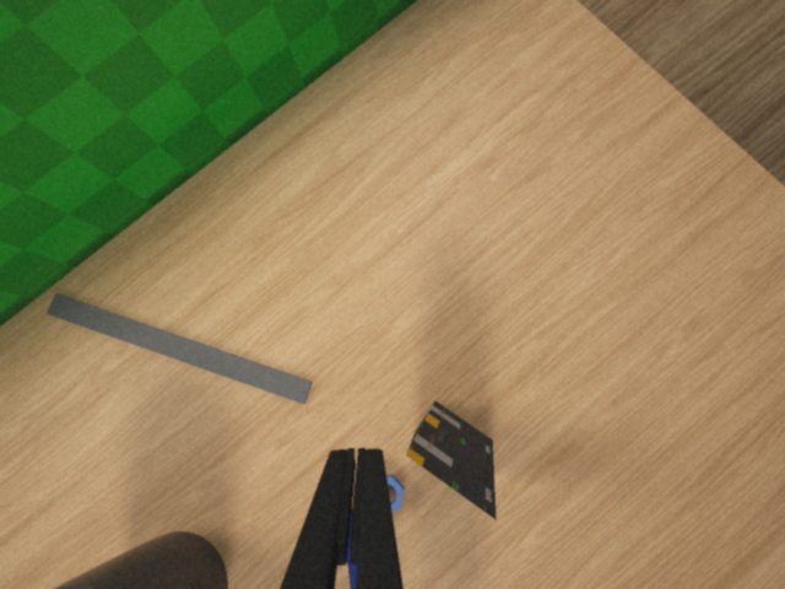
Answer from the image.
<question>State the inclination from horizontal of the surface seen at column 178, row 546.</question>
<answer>88°</answer>
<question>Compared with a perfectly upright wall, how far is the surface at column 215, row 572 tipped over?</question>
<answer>3°</answer>
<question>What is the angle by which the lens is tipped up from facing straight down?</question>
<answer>12°</answer>
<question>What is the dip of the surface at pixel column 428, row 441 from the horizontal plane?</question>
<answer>78°</answer>
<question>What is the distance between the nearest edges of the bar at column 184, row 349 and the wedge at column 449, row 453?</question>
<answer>0.098 metres</answer>
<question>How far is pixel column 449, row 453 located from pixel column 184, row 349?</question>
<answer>0.264 metres</answer>
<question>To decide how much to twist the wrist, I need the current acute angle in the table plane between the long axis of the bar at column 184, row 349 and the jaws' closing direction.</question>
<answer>20°</answer>
